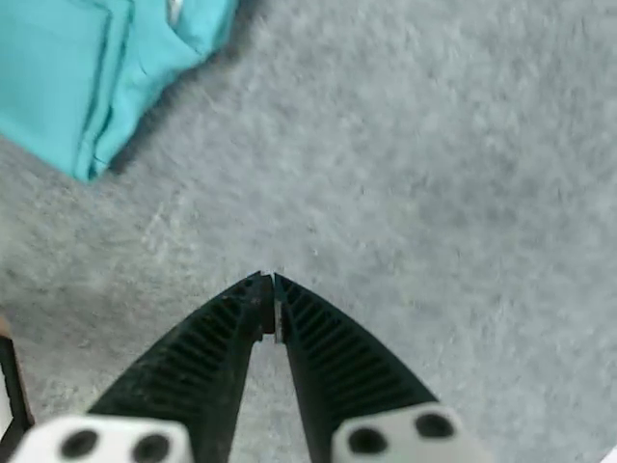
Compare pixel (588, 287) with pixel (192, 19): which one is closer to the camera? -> Should be pixel (192, 19).
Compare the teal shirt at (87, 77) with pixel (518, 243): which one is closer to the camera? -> Should be the teal shirt at (87, 77).
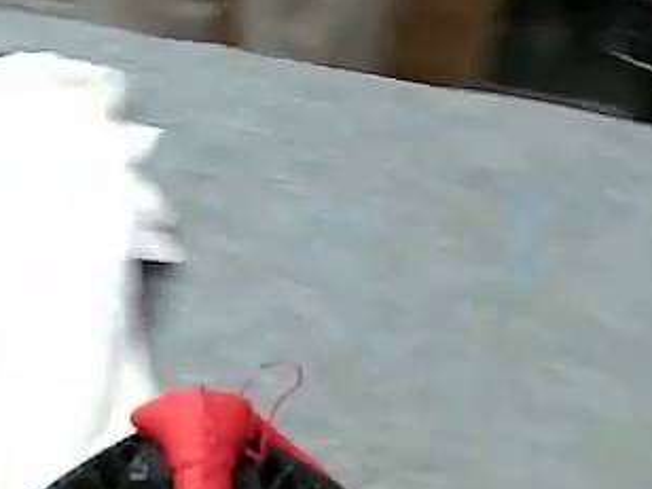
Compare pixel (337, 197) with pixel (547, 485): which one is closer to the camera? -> Should be pixel (547, 485).
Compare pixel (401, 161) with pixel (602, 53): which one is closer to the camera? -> Should be pixel (401, 161).
